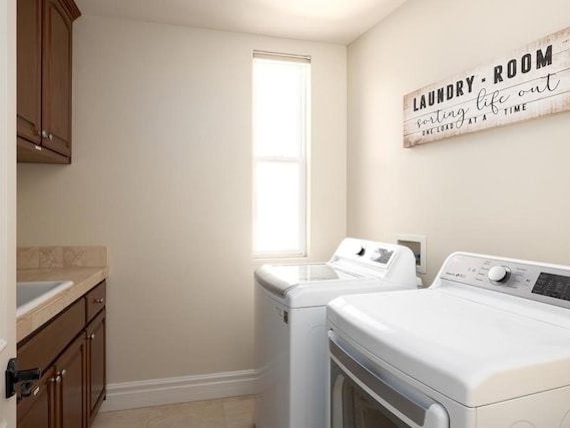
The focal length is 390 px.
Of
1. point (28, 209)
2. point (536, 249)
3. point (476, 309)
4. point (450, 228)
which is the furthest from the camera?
point (28, 209)

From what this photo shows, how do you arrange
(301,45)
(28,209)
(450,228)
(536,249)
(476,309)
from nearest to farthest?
(476,309) < (536,249) < (450,228) < (28,209) < (301,45)

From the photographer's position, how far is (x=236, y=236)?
267cm

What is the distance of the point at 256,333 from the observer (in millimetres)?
2070

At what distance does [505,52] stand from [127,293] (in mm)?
2420

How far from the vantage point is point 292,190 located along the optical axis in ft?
9.47

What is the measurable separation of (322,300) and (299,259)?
1.24m

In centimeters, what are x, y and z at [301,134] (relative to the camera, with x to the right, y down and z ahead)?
(12, -59, 290)

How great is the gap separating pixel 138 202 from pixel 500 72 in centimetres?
210

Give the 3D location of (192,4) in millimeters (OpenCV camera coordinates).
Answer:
(-545, -1237, 2280)

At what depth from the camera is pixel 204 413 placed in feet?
7.97

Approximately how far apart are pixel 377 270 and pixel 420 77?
3.55ft

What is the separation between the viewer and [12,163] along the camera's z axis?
823mm

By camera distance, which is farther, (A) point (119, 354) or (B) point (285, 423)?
(A) point (119, 354)

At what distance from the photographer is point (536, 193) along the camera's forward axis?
1.49 meters

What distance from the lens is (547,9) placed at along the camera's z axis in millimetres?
1446

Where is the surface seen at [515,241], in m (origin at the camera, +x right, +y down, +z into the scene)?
(0.93, 0.11, 1.57)

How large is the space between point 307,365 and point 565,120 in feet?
4.36

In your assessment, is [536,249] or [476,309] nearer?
[476,309]

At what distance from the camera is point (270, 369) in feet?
5.94

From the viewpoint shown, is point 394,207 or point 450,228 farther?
point 394,207

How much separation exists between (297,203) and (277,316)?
4.26 ft

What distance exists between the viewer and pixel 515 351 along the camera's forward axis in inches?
34.3
